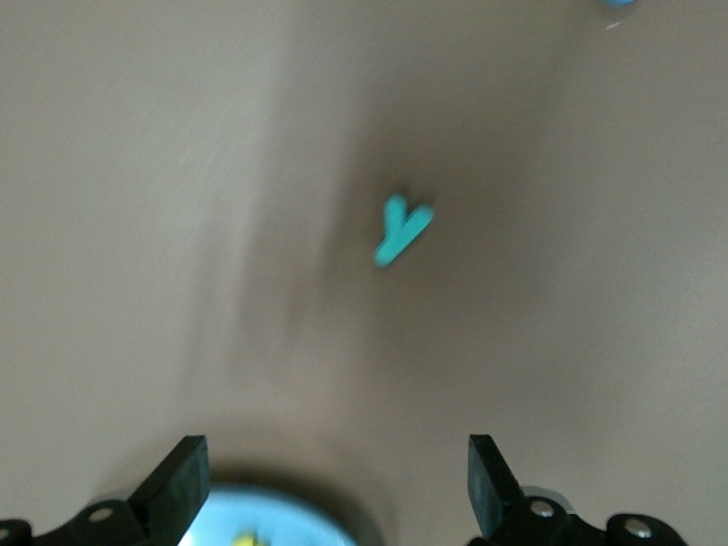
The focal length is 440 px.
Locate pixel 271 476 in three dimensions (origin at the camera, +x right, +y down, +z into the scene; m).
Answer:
(-0.057, 0.118, 0.262)

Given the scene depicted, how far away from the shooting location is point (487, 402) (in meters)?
0.262

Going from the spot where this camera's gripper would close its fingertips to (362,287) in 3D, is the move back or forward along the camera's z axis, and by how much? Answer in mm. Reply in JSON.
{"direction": "forward", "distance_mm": 70}

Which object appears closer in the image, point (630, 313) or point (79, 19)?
point (79, 19)

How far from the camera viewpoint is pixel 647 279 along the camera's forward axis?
249 mm

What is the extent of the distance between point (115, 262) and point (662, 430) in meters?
0.338

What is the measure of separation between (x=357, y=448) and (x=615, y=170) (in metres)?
0.211

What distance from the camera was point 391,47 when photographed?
203 millimetres

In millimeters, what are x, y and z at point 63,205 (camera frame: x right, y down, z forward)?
(-146, -35, 209)

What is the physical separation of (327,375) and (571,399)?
0.149 metres

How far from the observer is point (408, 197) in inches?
8.79

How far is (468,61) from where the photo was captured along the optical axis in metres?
0.208

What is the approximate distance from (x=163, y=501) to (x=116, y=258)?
0.142 meters

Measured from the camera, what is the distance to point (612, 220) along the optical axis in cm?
23.7

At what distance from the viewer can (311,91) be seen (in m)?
0.205

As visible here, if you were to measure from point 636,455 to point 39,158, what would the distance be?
14.87 inches

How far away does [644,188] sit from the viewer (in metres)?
0.233

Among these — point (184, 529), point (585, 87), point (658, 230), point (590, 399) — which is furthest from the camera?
point (590, 399)

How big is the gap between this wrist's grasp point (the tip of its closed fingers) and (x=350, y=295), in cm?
8.9

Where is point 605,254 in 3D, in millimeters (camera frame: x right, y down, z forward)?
(131, -13, 242)

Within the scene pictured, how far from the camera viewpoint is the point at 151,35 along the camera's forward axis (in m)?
0.193

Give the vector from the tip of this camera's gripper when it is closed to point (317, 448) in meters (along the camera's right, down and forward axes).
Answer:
(-0.019, 0.039, 0.095)

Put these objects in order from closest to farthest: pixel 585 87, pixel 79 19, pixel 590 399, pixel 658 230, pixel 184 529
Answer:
pixel 184 529
pixel 79 19
pixel 585 87
pixel 658 230
pixel 590 399

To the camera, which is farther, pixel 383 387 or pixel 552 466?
pixel 552 466

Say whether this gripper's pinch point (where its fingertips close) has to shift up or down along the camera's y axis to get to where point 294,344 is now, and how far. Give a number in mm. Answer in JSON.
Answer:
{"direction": "up", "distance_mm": 26}

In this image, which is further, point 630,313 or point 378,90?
point 630,313
